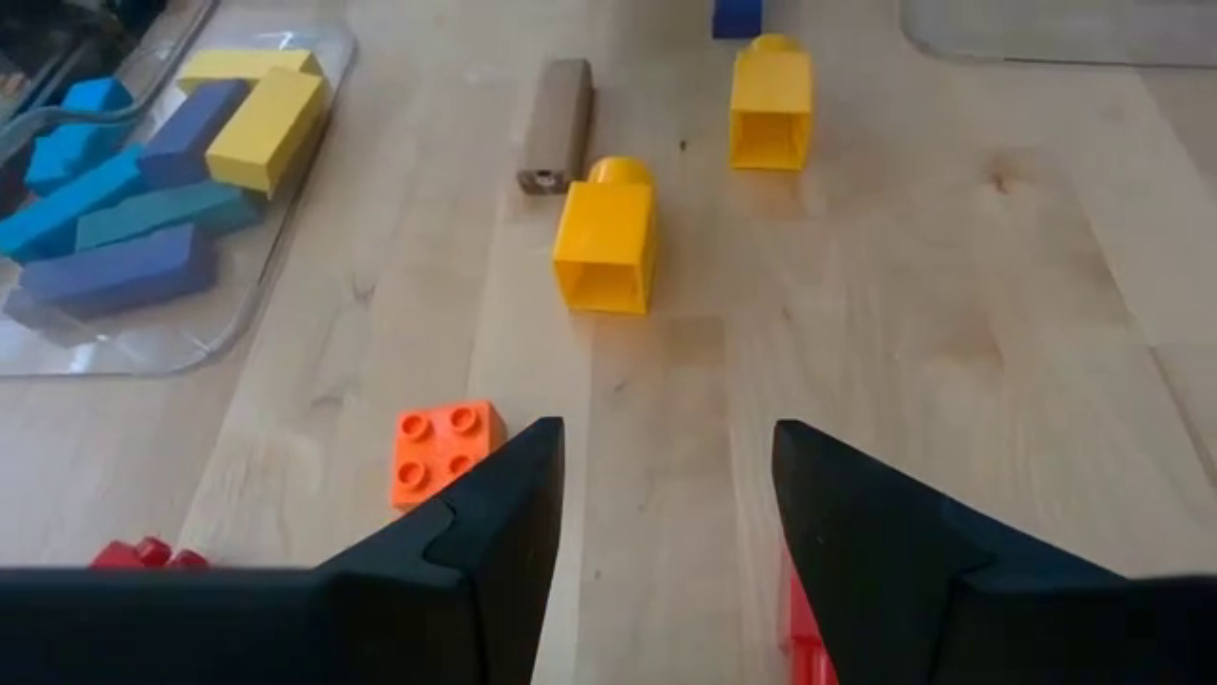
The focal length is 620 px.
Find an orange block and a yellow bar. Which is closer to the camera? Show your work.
Orange block: pixel (449, 436), depth: about 19.6 cm
Yellow bar: pixel (259, 141), depth: about 27.1 cm
Comparison: 19.6 < 27.1
Closer to the camera: orange block
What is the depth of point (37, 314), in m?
0.253
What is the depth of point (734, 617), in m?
0.177
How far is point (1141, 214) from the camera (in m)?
0.231
